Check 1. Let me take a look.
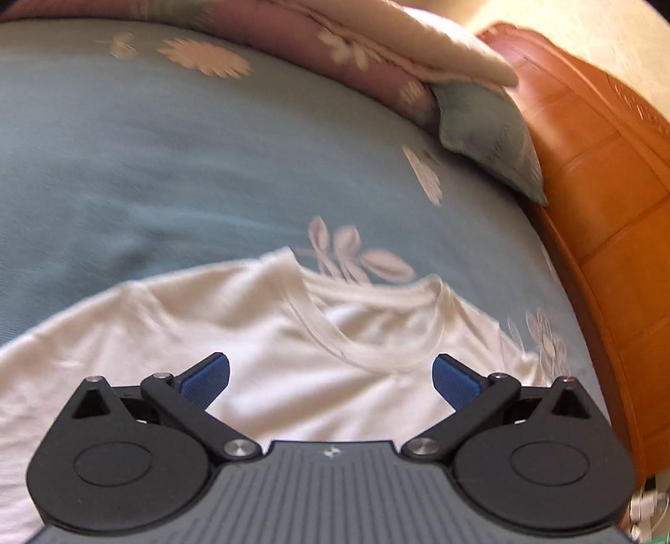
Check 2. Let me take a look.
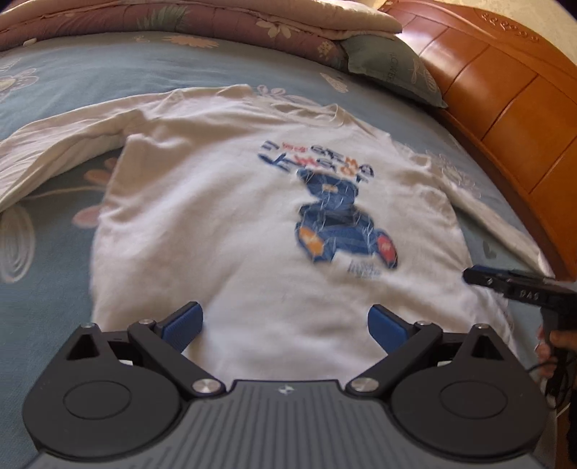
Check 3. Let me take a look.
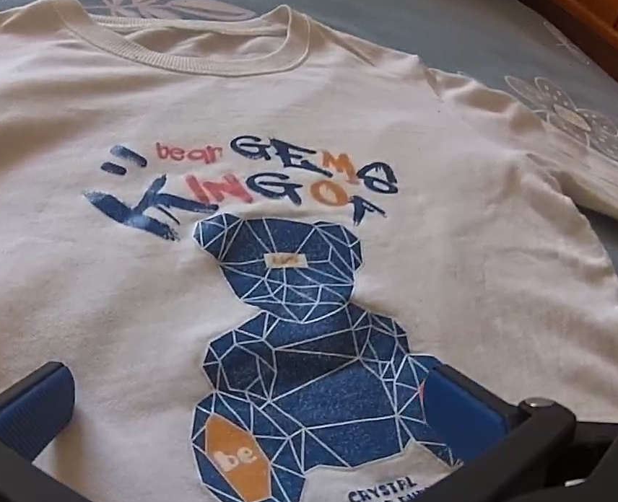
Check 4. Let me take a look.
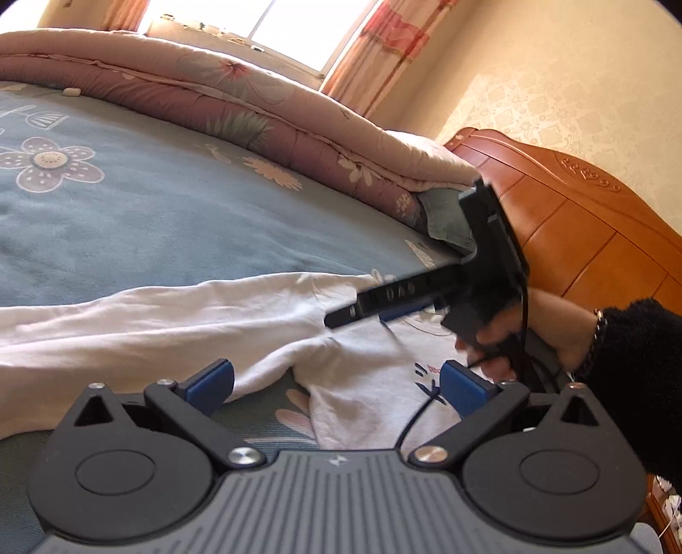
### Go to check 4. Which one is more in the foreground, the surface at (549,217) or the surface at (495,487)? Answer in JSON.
{"estimate": "surface at (495,487)"}

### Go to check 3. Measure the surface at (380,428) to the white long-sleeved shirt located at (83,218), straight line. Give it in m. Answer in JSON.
{"estimate_m": 0.131}

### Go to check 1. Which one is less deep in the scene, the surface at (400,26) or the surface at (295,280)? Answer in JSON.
{"estimate": "surface at (295,280)"}

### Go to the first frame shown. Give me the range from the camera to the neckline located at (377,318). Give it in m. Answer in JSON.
{"estimate_m": 0.243}

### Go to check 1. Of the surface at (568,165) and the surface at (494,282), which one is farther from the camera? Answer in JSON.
{"estimate": "surface at (568,165)"}

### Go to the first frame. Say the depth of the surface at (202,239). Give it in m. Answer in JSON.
{"estimate_m": 0.201}

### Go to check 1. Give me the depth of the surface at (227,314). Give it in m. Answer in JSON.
{"estimate_m": 0.180}

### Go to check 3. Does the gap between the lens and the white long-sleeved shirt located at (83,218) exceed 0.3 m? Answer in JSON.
{"estimate": false}

